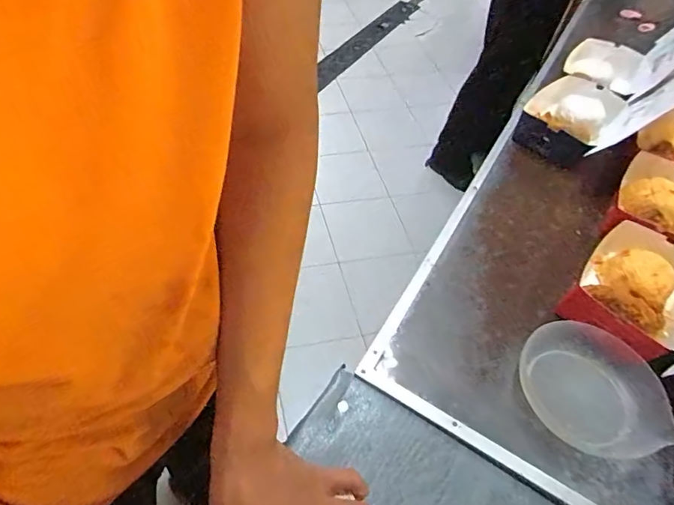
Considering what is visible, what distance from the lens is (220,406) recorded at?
14.25 inches

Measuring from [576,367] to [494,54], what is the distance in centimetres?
153.3

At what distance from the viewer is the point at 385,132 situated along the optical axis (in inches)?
92.71

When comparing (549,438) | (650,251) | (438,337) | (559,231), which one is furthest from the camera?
(559,231)

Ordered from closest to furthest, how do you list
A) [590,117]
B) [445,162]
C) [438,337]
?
[438,337], [590,117], [445,162]

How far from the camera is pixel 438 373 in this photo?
0.570 m

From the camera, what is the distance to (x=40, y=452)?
11.96 inches

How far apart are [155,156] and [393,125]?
88.52 inches

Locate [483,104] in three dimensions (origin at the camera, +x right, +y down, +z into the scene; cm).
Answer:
(56.0, -57.3, 181.9)

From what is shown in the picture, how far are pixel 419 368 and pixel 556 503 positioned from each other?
187 millimetres

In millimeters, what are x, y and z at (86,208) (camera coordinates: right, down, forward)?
(-129, -23, 224)

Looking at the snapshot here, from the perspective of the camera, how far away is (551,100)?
95.6 centimetres

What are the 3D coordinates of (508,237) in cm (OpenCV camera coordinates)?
(26.4, -2.4, 73.4)

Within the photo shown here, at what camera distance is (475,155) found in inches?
72.59

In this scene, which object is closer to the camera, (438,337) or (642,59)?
(438,337)

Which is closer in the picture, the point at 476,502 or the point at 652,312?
the point at 476,502

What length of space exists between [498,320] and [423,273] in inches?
4.59

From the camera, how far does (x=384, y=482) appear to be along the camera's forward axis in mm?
487

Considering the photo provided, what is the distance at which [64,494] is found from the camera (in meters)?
0.335

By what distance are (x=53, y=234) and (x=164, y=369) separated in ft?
0.480

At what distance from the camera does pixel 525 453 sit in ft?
1.706

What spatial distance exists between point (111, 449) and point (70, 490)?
0.130ft

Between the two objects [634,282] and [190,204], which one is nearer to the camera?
[190,204]
